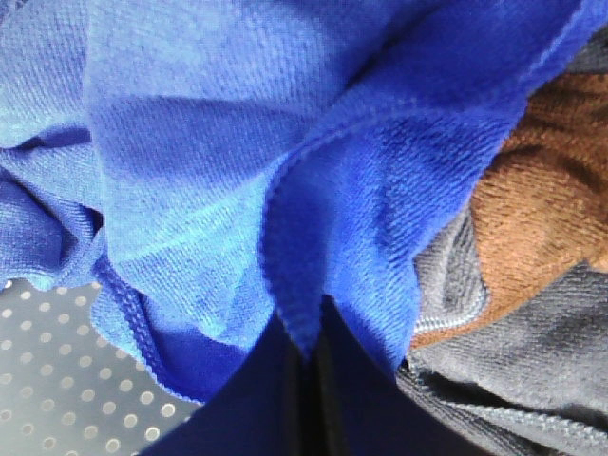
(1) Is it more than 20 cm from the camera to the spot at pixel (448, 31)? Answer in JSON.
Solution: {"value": false}
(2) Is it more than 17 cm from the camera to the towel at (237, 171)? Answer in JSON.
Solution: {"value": false}
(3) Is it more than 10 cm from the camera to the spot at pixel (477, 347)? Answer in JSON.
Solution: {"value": true}
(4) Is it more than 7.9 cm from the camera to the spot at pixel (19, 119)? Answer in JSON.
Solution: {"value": true}
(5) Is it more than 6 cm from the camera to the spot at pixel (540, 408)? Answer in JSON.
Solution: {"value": true}
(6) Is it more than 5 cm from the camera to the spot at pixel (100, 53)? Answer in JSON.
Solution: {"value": true}
